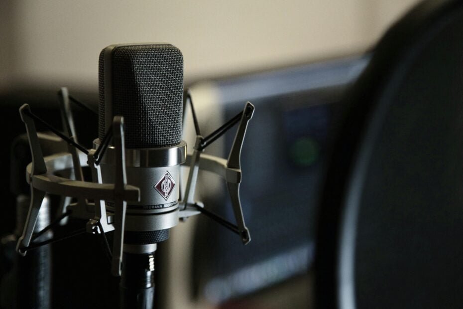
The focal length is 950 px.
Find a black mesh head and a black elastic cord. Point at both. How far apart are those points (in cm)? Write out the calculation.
Black mesh head: pixel (142, 92), depth ~ 53.1 cm
Black elastic cord: pixel (52, 240), depth ~ 54.4 cm
Difference across the image ~ 9.9 cm
Depth difference = 54.4 - 53.1 = 1.3 cm
Total distance = sqrt(difference across the image**2 + depth difference**2) = sqrt(9.9**2 + 1.3**2) = 10.0 cm
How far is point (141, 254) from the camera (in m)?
0.539
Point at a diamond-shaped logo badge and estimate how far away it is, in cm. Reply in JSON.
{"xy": [165, 185], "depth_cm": 53.7}
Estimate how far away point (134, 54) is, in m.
0.526
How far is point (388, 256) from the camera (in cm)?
54.0
